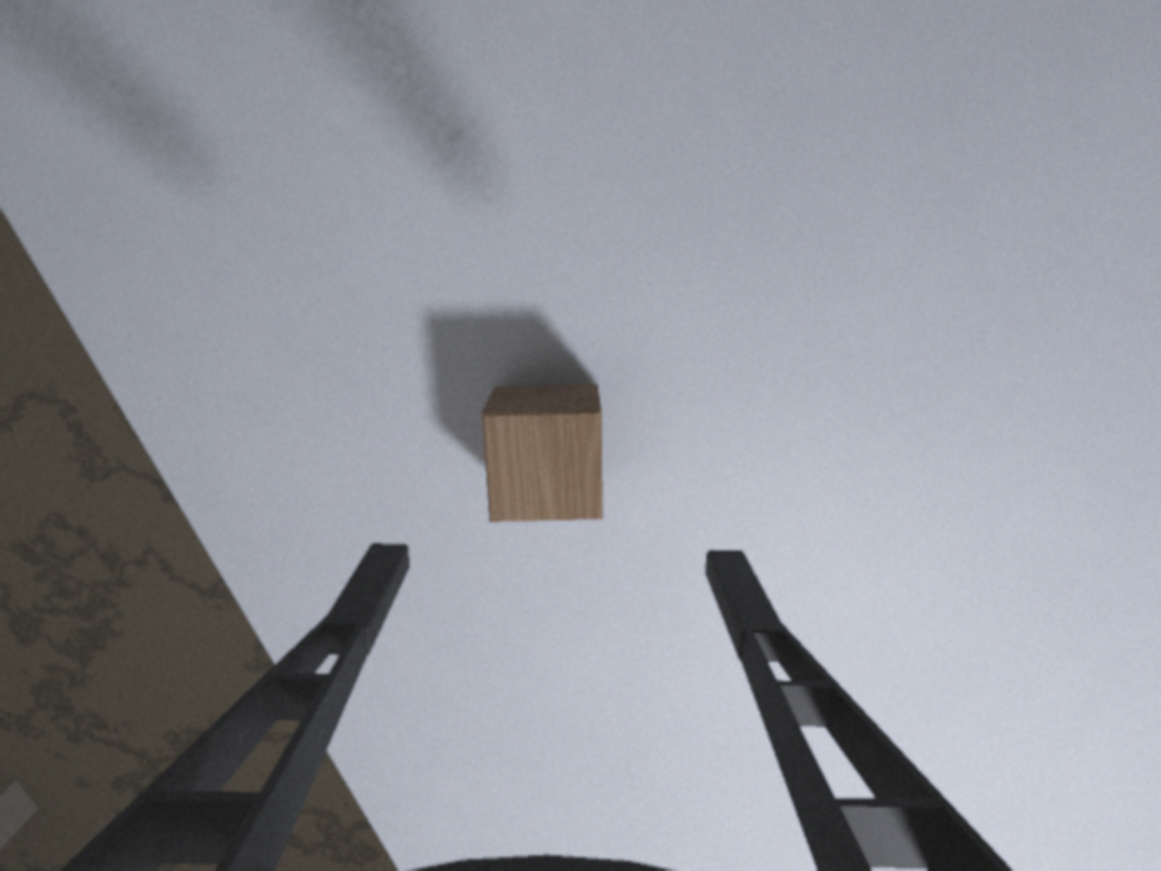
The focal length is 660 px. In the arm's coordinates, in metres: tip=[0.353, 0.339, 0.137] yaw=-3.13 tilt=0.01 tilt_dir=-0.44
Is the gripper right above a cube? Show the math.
Cube: at (543, 452)
Spot straight below the gripper: (563, 455)
Offset right in the image ≈ -0.007 m
Offset up in the image ≈ 0.000 m
Image right, in the arm's axes = (cos(yaw), sin(yaw)) = (cos(-3.13), sin(-3.13)) = (-1.000, -0.012)
Image up, in the arm's axes = (-sin(yaw), cos(yaw)) = (0.012, -1.000)
Move = offset right · image right + offset up · image up = -0.007 · (-1.000, -0.012) + 0.000 · (0.012, -1.000) = (0.007, 0.000) m
Goal = tip + move = (0.353, 0.339) + (0.007, 0.000) = (0.360, 0.339) m
Distance to move = √(0.007² + 0.000²) = 0.007 m
Lined up (within 0.02 m)? 0.007 < 0.02, so yes
